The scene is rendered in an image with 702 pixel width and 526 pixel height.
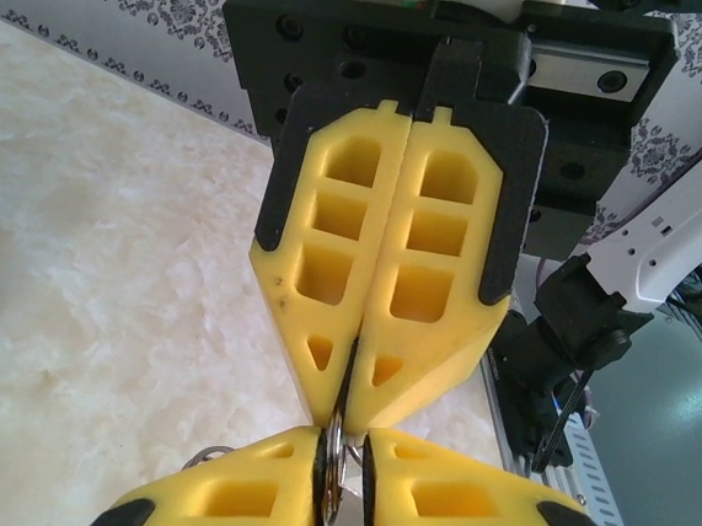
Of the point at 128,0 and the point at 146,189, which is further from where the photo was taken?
the point at 128,0

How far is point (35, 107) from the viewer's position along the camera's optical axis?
0.45 metres

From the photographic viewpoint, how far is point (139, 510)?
0.06 metres

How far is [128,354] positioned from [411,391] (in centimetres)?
28.6

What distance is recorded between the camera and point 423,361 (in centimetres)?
8.8

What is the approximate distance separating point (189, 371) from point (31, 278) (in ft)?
0.41

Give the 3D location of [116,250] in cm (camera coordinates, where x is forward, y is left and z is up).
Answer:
(37.7, 18.5, 1.0)

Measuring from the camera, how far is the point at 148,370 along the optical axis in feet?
1.05

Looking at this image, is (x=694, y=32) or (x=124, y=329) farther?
(x=694, y=32)

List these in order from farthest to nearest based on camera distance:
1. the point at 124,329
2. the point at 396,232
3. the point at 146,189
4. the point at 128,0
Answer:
1. the point at 128,0
2. the point at 146,189
3. the point at 124,329
4. the point at 396,232

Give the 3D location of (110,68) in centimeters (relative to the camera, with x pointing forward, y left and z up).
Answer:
(63.1, 31.7, 25.6)

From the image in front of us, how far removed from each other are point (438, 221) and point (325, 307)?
27 mm

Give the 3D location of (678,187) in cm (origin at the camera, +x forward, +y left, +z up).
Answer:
(39.1, -26.3, 6.1)

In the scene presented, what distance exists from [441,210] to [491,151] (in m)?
0.01

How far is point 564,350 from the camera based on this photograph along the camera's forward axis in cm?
45.6

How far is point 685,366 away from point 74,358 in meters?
0.83

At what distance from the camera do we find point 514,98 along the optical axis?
0.10 meters

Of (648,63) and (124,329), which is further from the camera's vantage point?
(124,329)

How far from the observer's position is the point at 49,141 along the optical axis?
0.42 m

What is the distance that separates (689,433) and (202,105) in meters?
0.77

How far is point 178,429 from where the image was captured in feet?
0.99

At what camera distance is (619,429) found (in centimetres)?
54.1

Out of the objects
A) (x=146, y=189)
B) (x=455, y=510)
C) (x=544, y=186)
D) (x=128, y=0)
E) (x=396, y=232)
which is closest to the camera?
(x=455, y=510)
